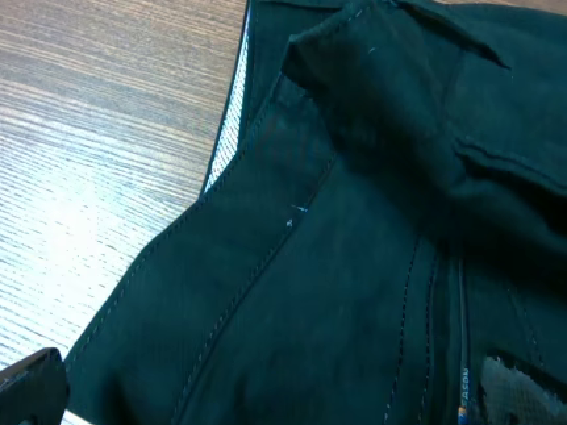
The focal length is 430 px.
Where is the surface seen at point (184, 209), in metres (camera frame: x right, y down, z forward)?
(-0.042, -0.001, 0.181)

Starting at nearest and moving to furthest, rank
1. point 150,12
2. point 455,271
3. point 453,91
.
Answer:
point 455,271 < point 453,91 < point 150,12

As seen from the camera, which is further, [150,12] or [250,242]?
[150,12]

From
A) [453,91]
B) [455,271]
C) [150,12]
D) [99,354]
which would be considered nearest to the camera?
[99,354]

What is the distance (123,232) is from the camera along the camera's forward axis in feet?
0.575

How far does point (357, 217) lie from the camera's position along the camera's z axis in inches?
7.21

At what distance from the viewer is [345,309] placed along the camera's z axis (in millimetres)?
166

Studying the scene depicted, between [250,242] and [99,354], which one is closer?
[99,354]

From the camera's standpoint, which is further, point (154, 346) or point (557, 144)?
point (557, 144)

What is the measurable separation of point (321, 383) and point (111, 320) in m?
0.082

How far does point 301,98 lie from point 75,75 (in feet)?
0.362

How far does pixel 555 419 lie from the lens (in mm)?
70

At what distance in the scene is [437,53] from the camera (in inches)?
8.12

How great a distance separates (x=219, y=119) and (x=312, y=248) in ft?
0.248

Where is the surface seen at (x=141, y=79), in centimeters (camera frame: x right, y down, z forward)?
(-6.9, -6.5, 20.7)

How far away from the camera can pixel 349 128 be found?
195 mm

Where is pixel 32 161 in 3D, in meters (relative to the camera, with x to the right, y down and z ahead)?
(-0.111, -0.023, 0.186)

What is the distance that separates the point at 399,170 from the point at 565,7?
15.3cm

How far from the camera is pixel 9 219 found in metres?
0.175

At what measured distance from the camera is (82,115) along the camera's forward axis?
0.197 metres

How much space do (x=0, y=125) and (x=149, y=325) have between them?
0.392 ft

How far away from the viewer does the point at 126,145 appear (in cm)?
19.2

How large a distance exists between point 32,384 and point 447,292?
14.6cm
